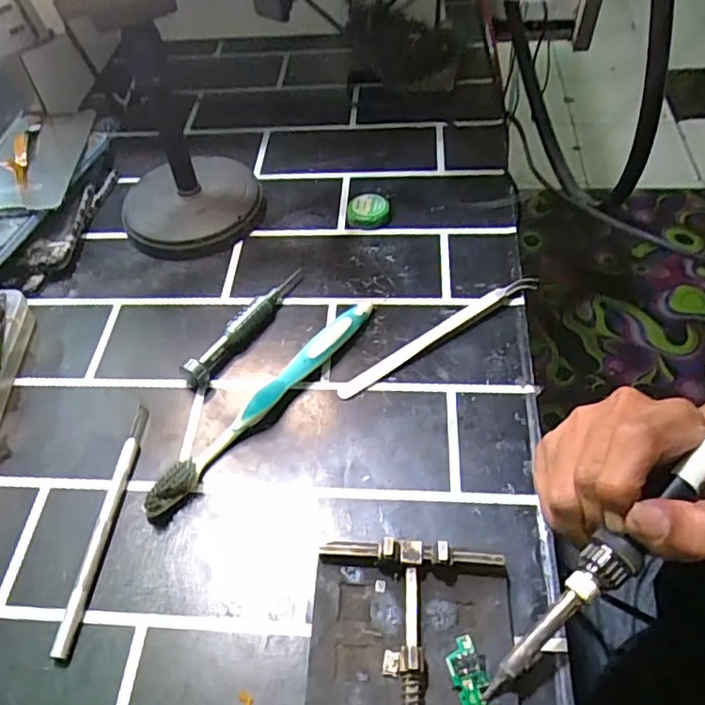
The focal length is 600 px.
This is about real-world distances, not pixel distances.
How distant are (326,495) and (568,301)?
4.036ft

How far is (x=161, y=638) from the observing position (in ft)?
0.898

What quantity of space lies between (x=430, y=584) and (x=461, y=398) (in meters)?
0.115

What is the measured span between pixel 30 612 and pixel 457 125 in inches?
18.76

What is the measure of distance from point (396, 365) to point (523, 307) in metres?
0.096

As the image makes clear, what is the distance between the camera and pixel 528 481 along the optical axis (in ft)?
1.035

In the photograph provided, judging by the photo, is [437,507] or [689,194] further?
[689,194]

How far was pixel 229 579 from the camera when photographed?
0.291 meters

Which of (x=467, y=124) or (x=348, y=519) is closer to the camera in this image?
(x=348, y=519)

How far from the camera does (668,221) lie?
162.1 cm

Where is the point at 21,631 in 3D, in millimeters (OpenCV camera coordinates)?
(-160, 135, 278)

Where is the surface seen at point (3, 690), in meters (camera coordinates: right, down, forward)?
(-0.160, 0.155, 0.261)

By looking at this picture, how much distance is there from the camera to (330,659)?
0.841 feet

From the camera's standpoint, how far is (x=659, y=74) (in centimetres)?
176.2

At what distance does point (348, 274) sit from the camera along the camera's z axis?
0.422 meters

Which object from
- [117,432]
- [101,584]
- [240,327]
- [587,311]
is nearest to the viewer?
[101,584]

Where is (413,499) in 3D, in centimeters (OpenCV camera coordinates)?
(3.2, 7.8, 31.3)

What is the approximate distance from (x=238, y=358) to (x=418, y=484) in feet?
0.461

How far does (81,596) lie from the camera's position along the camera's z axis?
0.281 m

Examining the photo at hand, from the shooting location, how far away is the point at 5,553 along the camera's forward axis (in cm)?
30.5

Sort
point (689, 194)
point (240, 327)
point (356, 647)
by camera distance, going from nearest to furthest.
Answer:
point (356, 647)
point (240, 327)
point (689, 194)

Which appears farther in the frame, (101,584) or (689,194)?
(689,194)

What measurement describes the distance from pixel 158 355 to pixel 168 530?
0.124m
